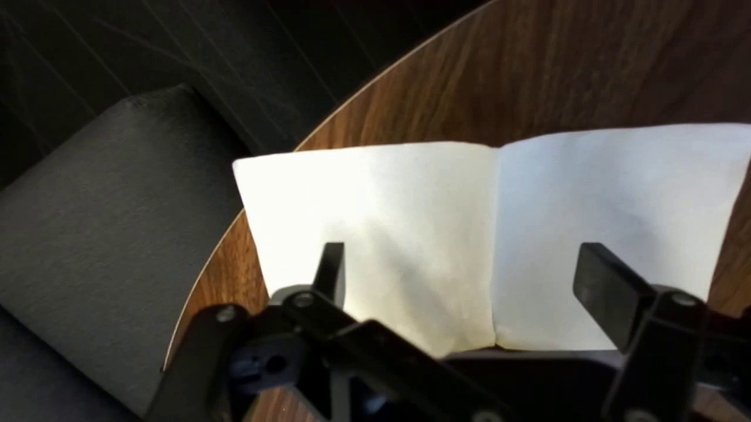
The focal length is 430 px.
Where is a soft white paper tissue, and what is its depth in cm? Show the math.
Location: (462, 218)
Edges: (259, 262), (724, 231)
Apparent size = √((724 - 259)² + (262 - 231)²) = 466 px
Physical size ≈ 22.9 cm
Depth = focal length × physical size / apparent size = 430 × 22.9 / 466 = 21.1 cm
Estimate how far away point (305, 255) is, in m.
0.221
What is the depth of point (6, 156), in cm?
132.7
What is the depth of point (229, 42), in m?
1.159
